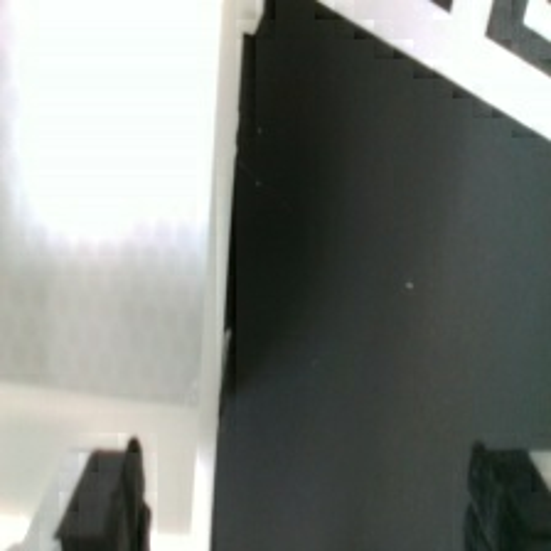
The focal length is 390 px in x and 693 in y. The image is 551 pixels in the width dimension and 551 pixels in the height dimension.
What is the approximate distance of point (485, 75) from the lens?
132 mm

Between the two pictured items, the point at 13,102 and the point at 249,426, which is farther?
the point at 249,426

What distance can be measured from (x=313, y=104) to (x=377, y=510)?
93 mm

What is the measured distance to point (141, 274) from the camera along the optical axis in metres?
0.129

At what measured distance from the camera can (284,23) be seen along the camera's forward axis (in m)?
0.123

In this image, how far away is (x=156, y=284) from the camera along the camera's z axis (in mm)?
130

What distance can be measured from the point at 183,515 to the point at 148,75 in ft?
0.273

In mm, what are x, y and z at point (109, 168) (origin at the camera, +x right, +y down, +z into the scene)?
(-54, -18, 123)

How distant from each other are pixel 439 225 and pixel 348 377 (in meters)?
0.045

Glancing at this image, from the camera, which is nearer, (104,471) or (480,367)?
(104,471)

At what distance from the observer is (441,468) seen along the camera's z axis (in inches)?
6.13

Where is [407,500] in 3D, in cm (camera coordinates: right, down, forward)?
(5.1, 5.2, 15.6)

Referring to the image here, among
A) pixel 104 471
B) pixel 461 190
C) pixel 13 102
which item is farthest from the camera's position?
pixel 461 190

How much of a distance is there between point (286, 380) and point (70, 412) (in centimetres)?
7.5

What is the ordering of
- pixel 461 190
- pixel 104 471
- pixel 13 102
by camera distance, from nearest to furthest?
pixel 104 471
pixel 13 102
pixel 461 190

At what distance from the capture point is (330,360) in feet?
0.471

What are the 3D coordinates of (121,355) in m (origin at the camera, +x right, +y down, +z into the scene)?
(-0.054, 0.016, 0.133)

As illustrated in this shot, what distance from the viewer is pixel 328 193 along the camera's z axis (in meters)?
0.133

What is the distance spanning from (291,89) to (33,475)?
0.117 m

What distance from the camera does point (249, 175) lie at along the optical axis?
129mm

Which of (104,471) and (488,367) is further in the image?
(488,367)

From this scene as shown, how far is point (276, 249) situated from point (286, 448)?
0.044 meters

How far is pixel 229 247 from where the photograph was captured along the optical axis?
133mm
